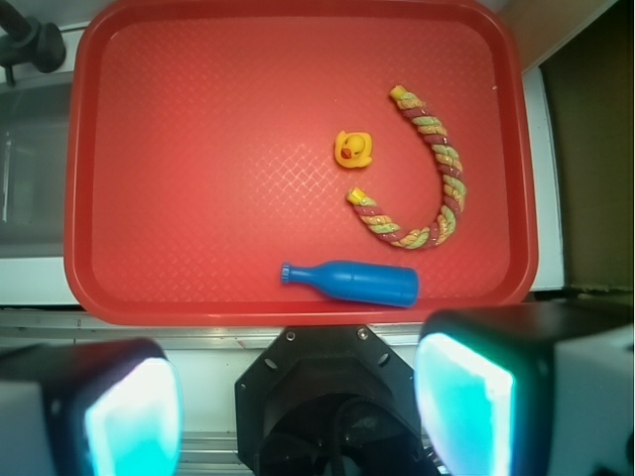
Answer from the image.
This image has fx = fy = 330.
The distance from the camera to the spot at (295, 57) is 298 mm.
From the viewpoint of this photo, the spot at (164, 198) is 286 mm away.
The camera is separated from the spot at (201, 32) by 296 mm.
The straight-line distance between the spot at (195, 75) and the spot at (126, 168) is 105 mm.
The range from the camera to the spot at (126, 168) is 286 mm.
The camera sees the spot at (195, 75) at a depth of 294 mm.
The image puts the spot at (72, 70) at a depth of 301 mm.
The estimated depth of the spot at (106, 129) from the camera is 288 mm.
